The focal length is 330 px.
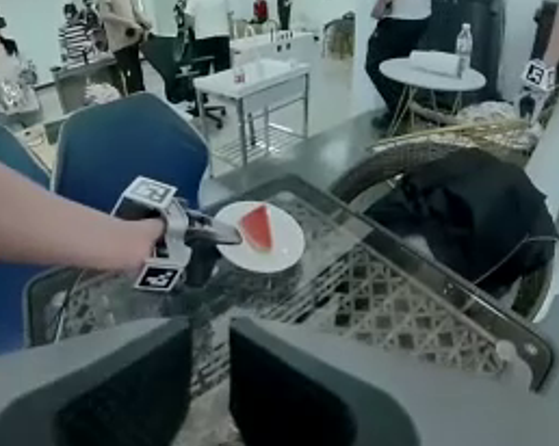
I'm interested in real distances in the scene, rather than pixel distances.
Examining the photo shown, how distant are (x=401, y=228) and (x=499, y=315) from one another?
39.2 centimetres

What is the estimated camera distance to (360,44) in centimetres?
239.0

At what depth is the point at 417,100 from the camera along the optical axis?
250.4cm

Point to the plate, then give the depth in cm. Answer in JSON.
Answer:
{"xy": [282, 250], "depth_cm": 57.7}

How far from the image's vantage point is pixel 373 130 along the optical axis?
94.13 inches

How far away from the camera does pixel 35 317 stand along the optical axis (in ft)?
1.541

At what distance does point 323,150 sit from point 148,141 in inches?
62.23

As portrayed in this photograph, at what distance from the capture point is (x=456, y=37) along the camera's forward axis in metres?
2.031

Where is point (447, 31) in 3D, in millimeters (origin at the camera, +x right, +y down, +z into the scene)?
(1278, -1321, 2047)

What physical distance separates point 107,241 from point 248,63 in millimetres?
1810

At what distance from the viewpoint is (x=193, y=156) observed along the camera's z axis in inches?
35.53

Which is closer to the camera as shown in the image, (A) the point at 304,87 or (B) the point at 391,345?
(B) the point at 391,345

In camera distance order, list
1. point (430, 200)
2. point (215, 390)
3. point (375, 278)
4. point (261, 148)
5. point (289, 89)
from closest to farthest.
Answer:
1. point (215, 390)
2. point (375, 278)
3. point (430, 200)
4. point (289, 89)
5. point (261, 148)

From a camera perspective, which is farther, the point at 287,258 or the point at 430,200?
the point at 430,200

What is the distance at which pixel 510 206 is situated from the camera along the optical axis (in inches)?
26.92

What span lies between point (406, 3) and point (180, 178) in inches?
68.91

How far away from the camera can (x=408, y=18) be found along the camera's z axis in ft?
5.640

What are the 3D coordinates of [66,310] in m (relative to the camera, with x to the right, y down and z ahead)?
(-0.356, 0.165, 0.487)
